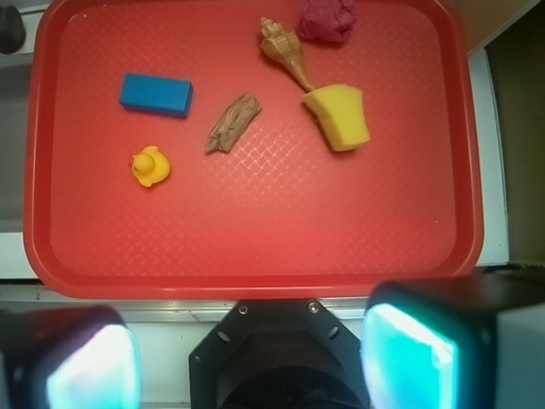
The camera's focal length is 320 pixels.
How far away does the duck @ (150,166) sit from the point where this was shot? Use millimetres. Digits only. 262
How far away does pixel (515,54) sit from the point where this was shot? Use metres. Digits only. 0.31
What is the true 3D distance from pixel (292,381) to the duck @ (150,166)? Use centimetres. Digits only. 19
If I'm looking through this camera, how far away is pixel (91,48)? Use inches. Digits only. 11
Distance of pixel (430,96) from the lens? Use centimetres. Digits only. 31
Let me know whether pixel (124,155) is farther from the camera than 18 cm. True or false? True.
